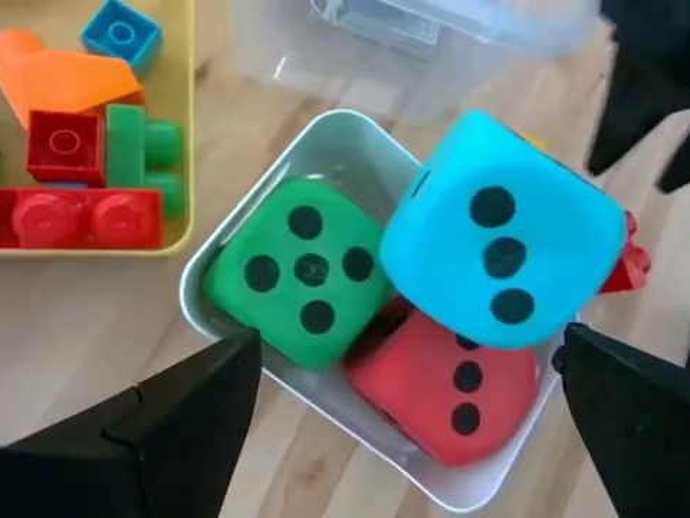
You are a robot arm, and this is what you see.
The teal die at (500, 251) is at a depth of 0.182 meters.
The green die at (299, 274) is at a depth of 0.230 meters.
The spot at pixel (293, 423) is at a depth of 0.300 meters.
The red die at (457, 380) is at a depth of 0.242 meters.
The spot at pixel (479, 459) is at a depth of 0.250 meters.
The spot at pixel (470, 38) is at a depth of 0.225 meters.
